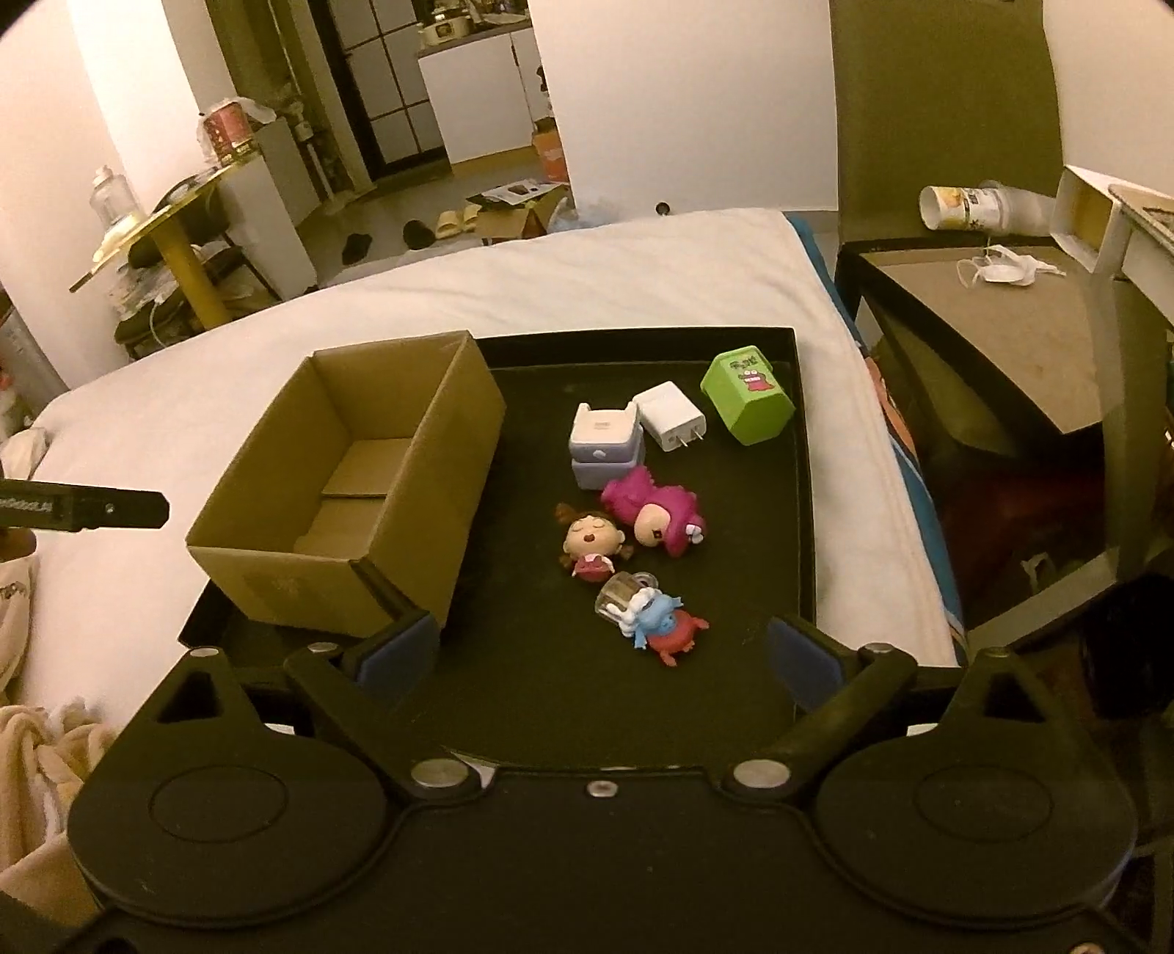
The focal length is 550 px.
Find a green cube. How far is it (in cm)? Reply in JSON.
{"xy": [749, 395], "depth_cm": 35.7}
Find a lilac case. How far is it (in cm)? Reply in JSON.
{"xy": [606, 446], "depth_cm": 35.5}
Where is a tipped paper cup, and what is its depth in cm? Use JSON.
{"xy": [962, 209], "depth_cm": 54.3}
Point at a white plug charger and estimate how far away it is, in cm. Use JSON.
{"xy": [672, 417], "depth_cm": 39.5}
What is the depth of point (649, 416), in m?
0.400
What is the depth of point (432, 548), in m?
0.304
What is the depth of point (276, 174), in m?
2.315
